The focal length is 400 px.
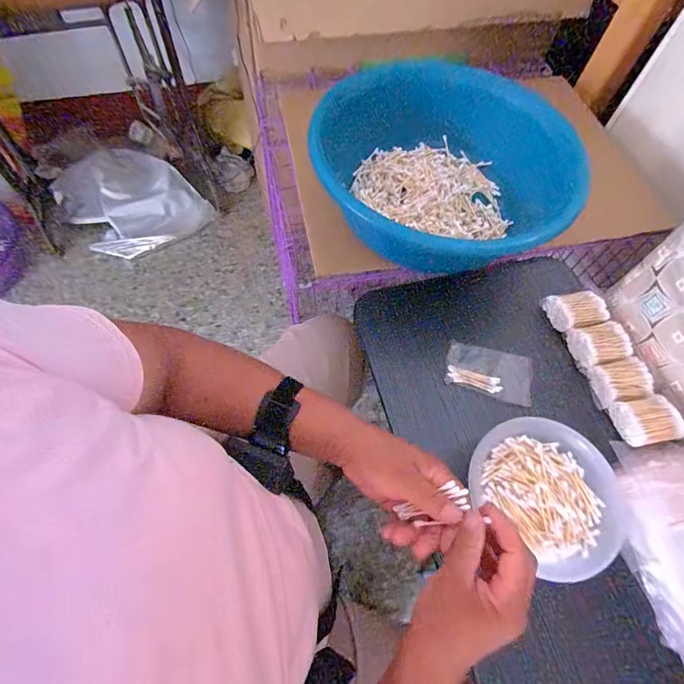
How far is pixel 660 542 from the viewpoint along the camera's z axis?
1.524 ft

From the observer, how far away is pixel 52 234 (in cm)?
121.0

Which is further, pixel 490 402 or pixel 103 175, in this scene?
pixel 103 175

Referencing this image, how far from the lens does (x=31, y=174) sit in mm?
1207

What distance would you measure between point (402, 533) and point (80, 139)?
59.73 inches

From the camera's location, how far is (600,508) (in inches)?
17.91

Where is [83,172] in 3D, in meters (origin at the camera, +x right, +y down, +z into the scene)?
(-0.798, -0.524, 1.223)

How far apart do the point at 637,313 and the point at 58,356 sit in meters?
0.690

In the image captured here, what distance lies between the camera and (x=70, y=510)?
0.198 m

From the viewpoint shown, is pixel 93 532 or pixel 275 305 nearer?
pixel 93 532

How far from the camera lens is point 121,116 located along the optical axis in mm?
1230

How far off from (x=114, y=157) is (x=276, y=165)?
62.2cm

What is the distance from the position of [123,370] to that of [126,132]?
4.276ft

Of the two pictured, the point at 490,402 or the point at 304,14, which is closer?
the point at 490,402

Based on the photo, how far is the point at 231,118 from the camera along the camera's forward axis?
1.268 m

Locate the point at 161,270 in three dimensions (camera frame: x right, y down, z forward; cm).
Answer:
(-55.3, -22.1, 121.6)

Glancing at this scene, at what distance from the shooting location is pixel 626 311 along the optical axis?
1.939ft

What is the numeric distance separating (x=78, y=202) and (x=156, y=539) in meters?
1.313

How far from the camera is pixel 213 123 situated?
49.92 inches

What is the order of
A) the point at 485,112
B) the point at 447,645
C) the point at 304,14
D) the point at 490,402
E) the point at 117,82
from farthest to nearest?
the point at 117,82 → the point at 304,14 → the point at 485,112 → the point at 490,402 → the point at 447,645

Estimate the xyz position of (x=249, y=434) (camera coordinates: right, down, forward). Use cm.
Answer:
(-9.0, 9.0, 38.3)

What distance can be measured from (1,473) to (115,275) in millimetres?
1177

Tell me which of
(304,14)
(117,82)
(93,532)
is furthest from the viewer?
(117,82)
